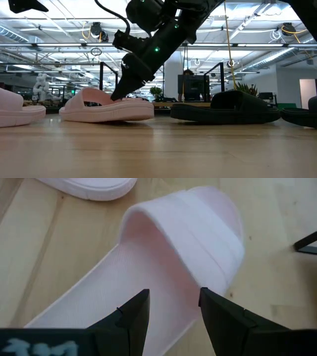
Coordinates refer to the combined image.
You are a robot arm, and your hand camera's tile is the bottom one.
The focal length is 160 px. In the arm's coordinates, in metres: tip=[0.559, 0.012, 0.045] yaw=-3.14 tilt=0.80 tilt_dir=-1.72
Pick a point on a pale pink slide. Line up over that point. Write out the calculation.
Pale pink slide: at (163, 252)
Spot straight below the gripper: (164, 306)
Offset right in the picture ≈ -0.002 m
Offset up in the picture ≈ 0.049 m
Picture right, in the arm's axes = (cos(yaw), sin(yaw)) = (cos(-3.14), sin(-3.14)) = (-1.000, -0.002)
Picture up, in the arm's axes = (-sin(yaw), cos(yaw)) = (0.002, -1.000)
Move = offset right × picture right + offset up × picture up = -0.002 × (-1.000, -0.002) + 0.049 × (0.002, -1.000) = (0.002, -0.049) m
Target = tip + move = (0.559, 0.012) + (0.002, -0.049) = (0.561, -0.037) m
Length of the move = √(0.002² + (-0.049)²) = 0.049 m
Lined up to begin with (within 0.02 m)? 0.049 ≥ 0.02, so no
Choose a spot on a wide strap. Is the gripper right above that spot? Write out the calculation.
Wide strap: at (208, 222)
Spot straight below the gripper: (164, 306)
Offset right in the picture ≈ 0.028 m
Offset up in the picture ≈ 0.060 m
Picture right, in the arm's axes = (cos(yaw), sin(yaw)) = (cos(-3.14), sin(-3.14)) = (-1.000, -0.002)
Picture up, in the arm's axes = (-sin(yaw), cos(yaw)) = (0.002, -1.000)
Move = offset right × picture right + offset up × picture up = 0.028 × (-1.000, -0.002) + 0.060 × (0.002, -1.000) = (-0.028, -0.060) m
Target = tip + move = (0.559, 0.012) + (-0.028, -0.060) = (0.531, -0.048) m
Length of the move = √((-0.028)² + (-0.060)²) = 0.066 m
Lined up (within 0.02 m)? 0.066 ≥ 0.02, so no
